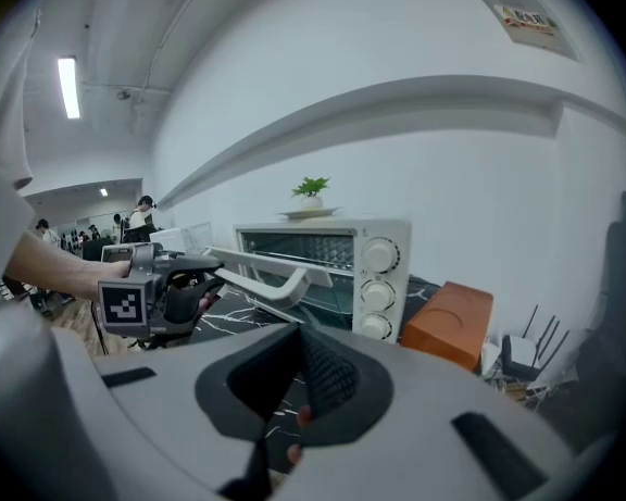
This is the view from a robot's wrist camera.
**Is point (x=211, y=125) located more distant from the camera compared to the oven seen at (x=372, y=255)? (yes/no)**
yes

**What distance is there between point (x=190, y=251) and the oven seen at (x=372, y=255)?**
approx. 123 cm

**For this photo, is point (x=159, y=177) or point (x=305, y=316) closer to the camera?**
point (x=305, y=316)

